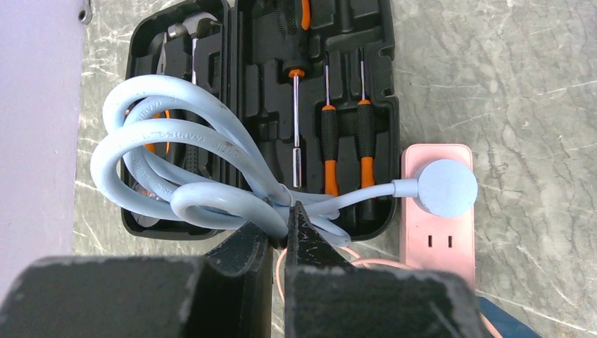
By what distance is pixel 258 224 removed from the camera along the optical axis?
4.13 inches

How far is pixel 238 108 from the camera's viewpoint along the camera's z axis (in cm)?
28.6

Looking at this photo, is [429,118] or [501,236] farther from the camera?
[429,118]

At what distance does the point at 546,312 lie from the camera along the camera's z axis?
0.658ft

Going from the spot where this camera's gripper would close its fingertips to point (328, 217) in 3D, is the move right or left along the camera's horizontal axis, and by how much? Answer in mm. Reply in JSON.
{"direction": "right", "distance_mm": 28}

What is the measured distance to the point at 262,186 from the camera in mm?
135

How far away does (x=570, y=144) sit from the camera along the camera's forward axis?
0.673 feet

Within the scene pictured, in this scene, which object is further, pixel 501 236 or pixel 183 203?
pixel 501 236

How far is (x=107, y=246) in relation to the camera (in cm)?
38.4

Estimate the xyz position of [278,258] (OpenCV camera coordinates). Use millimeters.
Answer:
(-5, 25, 86)

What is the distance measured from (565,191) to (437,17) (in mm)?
162

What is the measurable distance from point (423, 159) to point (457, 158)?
0.068ft

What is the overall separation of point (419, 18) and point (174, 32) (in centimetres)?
25.8

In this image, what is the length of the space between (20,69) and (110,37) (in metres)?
0.114

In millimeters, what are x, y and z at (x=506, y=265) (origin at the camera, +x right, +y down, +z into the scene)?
(148, 67, 212)

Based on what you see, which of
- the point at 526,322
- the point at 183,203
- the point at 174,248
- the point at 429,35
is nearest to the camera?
the point at 183,203

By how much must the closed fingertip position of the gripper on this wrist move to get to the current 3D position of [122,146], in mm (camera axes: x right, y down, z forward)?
(-52, -26, -48)

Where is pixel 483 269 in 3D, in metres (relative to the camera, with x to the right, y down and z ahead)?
(0.134, 0.071, 0.218)

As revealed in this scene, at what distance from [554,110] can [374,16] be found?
14.9 cm

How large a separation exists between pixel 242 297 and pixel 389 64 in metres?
0.220

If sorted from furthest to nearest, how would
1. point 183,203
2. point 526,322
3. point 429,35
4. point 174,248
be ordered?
1. point 174,248
2. point 429,35
3. point 526,322
4. point 183,203

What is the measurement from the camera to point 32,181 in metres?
0.381

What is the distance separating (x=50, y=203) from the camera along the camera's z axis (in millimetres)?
397

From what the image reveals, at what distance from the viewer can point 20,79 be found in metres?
0.380

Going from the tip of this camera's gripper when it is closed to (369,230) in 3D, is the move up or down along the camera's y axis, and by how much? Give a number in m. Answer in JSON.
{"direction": "down", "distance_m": 0.026}

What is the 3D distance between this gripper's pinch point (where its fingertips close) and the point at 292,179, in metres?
0.111

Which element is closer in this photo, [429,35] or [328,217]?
[328,217]
